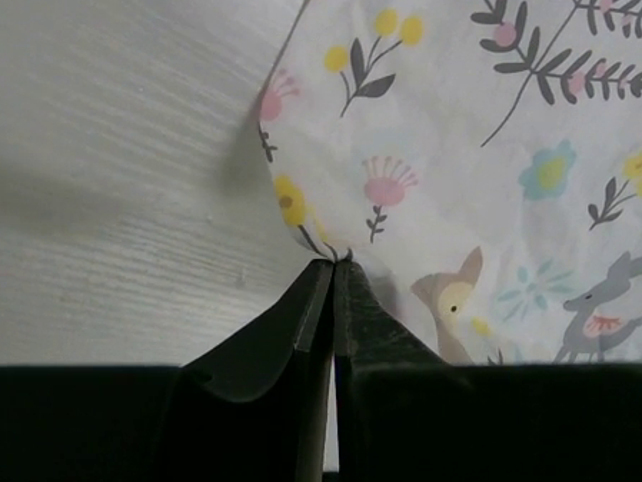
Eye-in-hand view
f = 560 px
Operator: From this vantage point, how far off is the surface at 7,352?
Robot: ~15.2 centimetres
Operator: What distance separates the surface at 30,3 from the camera?
Robot: ~11.7 centimetres
Operator: I'd like the distance from the camera to the surface at 49,245.
Robot: ~14.3 centimetres
Operator: Depth to the surface at 566,230, please.
Robot: ~22.9 centimetres
Operator: What's the depth to the surface at 589,309?
Robot: ~27.2 centimetres
Operator: Does the camera see the surface at 306,66 from a shorter distance than the surface at 53,32? Answer yes or no.
Robot: no
